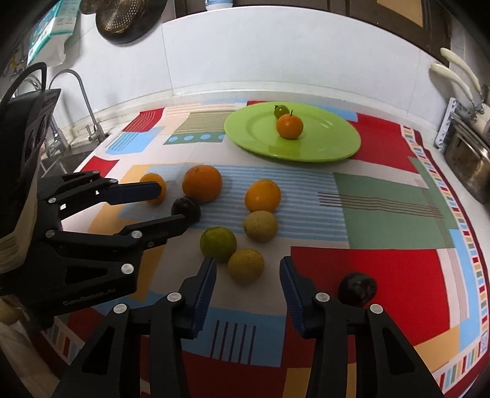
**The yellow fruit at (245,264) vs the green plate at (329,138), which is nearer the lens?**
The yellow fruit

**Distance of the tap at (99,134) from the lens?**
0.361 metres

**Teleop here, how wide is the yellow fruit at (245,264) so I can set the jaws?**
0.026 metres

